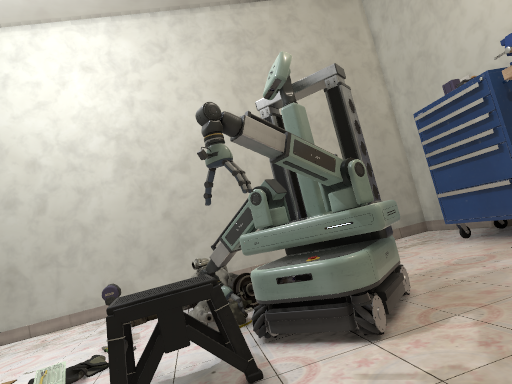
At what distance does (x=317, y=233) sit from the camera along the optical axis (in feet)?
4.173

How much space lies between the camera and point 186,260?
301.2cm

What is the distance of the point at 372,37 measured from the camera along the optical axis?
3672 mm

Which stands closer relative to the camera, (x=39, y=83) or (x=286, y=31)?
(x=39, y=83)

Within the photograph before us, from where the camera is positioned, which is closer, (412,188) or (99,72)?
(99,72)

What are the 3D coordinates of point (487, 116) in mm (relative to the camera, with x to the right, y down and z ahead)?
(1309, -427, 1986)

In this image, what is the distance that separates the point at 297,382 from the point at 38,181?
2810mm

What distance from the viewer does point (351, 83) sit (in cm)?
355.0

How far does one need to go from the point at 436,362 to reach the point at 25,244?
9.878 ft

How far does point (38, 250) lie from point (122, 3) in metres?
2.217

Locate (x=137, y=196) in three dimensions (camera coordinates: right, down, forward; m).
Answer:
(-1.019, 0.039, 3.018)

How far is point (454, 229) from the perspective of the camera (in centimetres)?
310.4

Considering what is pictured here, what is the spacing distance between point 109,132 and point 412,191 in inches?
114.62

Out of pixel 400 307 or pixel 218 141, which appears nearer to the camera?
pixel 218 141

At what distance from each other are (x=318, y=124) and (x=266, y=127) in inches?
95.25

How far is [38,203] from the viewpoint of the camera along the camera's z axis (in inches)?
113.03

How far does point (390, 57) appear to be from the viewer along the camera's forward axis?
136.29 inches

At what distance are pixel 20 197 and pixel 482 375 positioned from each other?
3.210m

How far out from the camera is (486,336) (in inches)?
35.92

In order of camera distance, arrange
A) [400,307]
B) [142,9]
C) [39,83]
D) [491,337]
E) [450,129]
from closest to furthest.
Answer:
[491,337], [400,307], [450,129], [39,83], [142,9]

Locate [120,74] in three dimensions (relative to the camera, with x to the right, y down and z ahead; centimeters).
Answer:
(-121.5, -105.3, 314.7)

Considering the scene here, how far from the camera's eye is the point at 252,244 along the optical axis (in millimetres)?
1432

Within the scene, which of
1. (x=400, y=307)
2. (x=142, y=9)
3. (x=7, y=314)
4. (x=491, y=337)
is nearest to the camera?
(x=491, y=337)
